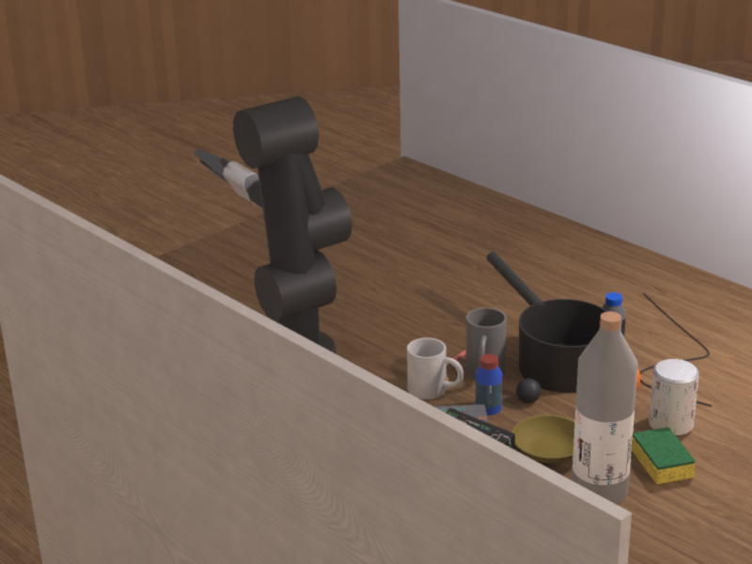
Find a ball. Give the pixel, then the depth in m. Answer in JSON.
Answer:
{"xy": [528, 390], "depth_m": 2.377}

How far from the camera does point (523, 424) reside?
7.551 ft

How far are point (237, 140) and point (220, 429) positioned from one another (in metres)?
0.496

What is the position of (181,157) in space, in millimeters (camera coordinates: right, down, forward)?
(-707, -454, 5073)

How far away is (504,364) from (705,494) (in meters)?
0.460

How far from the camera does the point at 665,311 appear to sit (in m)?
2.672

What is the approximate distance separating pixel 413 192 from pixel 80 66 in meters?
2.668

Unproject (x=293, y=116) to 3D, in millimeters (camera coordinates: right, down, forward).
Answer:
(-137, -277, 2325)

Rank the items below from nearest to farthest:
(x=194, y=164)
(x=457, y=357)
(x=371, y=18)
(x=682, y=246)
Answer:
(x=457, y=357) < (x=682, y=246) < (x=194, y=164) < (x=371, y=18)

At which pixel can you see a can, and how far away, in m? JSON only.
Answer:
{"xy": [673, 396], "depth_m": 2.265}

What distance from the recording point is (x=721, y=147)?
267.9 centimetres

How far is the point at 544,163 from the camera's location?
3035mm

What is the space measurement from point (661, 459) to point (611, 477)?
11.7 centimetres

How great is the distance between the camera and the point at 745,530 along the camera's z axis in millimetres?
2086

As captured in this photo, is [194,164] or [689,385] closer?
[689,385]

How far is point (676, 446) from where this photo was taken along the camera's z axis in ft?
7.294

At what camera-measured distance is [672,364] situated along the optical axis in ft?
7.536

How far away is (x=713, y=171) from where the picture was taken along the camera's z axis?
8.897 ft

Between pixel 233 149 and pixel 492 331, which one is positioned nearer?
pixel 492 331
